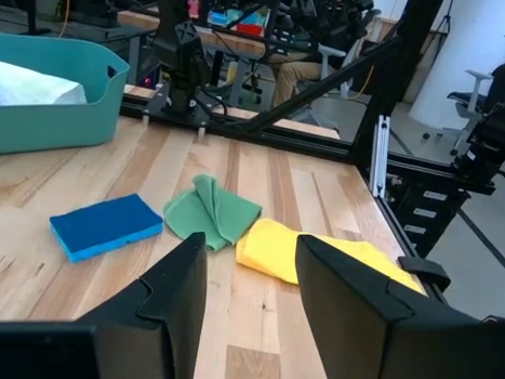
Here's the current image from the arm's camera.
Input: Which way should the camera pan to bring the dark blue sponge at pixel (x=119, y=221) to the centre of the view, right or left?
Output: left
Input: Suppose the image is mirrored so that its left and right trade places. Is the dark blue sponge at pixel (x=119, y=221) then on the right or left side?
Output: right
